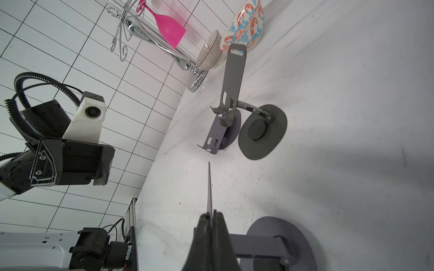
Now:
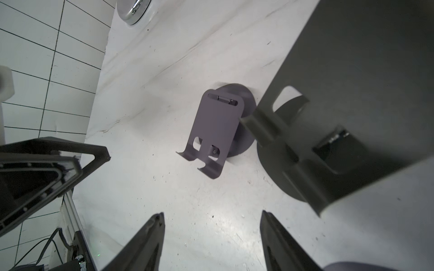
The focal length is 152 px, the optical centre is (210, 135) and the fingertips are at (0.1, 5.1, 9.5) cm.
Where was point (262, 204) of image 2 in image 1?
[237, 168]
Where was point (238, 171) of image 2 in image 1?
[228, 153]
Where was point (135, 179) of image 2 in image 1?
[176, 177]
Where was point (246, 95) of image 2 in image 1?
[237, 115]
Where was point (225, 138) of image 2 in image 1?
[220, 134]
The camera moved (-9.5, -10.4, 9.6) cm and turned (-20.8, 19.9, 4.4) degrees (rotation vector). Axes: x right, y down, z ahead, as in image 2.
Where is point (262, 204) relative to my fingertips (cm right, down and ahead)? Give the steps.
Match in image 1: (237, 168)
Lens distortion: small
Without the rotation = (237, 168) rotated by (20.8, -19.9, -4.4) degrees = (183, 112)
Shift in y = 112 - 204 = -92 px
Pixels from centre = 112 - 135 = -23 px
Depth = (focal length * move down - pixels from centre * move ahead) / shift = (152 * (-10.4) - (-23) * 9.6) / (-92) = (-1580.8 - (-220.8)) / (-92) = -1360 / (-92) = 14.8 cm
Right of the camera ~ 5.1 cm
Down from the camera ~ 6.3 cm
Offset = (right, down, depth) - fingertips = (5.1, 6.3, 14.8) - (0.1, 5.1, 9.5) = (5.0, 1.2, 5.3) cm
Between the fingers? no
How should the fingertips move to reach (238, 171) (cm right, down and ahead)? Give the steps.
Match in image 1: (228, 153)
Lens distortion: small
Without the rotation = (228, 153) rotated by (20.8, -19.9, -4.4) degrees = (173, 97)
Shift in y = 97 - 171 = -74 px
Pixels from centre = 97 - 135 = -38 px
Depth = (focal length * move down - pixels from centre * move ahead) / shift = (152 * (-10.4) - (-38) * 9.6) / (-74) = (-1580.8 - (-364.8)) / (-74) = -1216 / (-74) = 16.4 cm
Right of the camera ~ 3.0 cm
Down from the camera ~ 3.6 cm
Offset = (right, down, depth) - fingertips = (3.0, 3.6, 16.4) - (0.1, 5.1, 9.5) = (2.9, -1.5, 6.9) cm
Between the fingers? no
